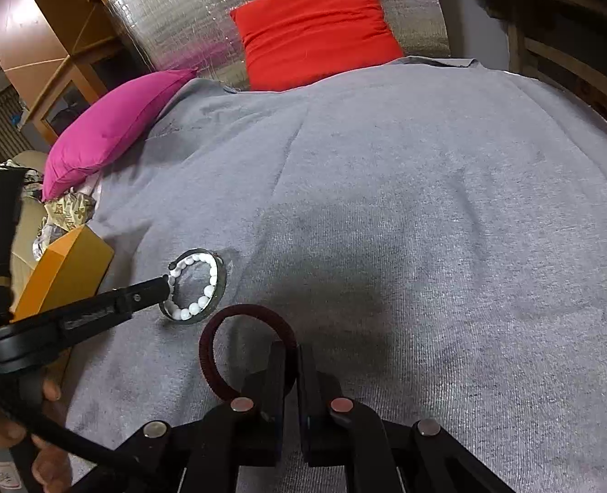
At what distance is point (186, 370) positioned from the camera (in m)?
0.16

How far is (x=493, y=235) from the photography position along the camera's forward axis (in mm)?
153

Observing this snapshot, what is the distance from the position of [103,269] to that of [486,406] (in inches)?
15.76

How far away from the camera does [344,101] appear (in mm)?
365

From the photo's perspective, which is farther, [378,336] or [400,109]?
[400,109]

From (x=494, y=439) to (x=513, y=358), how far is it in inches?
1.65

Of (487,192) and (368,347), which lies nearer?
(368,347)

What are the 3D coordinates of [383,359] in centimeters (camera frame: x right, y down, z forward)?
(4.1, 5.6, 12.9)

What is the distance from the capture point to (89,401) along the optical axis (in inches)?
6.75

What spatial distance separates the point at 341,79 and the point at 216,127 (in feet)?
0.82

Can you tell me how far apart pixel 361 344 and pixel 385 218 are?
91mm

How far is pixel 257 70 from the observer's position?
2.031ft

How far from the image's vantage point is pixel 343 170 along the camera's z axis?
24.2 centimetres

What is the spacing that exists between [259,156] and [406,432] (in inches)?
12.45

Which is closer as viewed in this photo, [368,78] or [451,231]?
[451,231]

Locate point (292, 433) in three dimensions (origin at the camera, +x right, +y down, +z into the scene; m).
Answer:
(-0.004, 0.091, 0.115)

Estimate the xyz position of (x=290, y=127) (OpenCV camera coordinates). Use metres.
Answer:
(-0.015, -0.162, 0.355)

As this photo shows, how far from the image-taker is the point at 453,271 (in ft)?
0.48

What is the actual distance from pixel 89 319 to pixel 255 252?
0.13 metres

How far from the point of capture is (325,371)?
0.441 ft

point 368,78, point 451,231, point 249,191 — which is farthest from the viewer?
point 368,78

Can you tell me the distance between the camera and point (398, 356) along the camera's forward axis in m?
0.13

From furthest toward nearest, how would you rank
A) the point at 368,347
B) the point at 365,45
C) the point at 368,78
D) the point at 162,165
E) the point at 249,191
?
the point at 365,45, the point at 162,165, the point at 368,78, the point at 249,191, the point at 368,347
